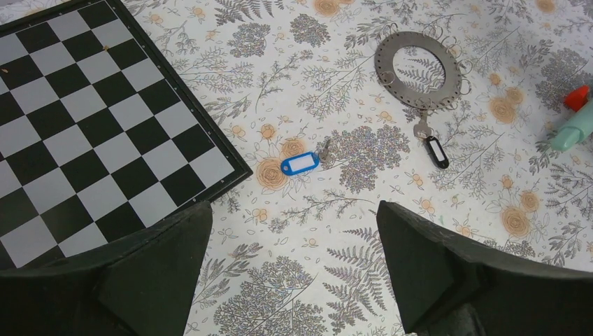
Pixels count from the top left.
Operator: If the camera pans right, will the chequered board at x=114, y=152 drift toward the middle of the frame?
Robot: No
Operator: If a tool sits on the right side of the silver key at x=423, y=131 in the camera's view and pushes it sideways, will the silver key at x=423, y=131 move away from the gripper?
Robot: No
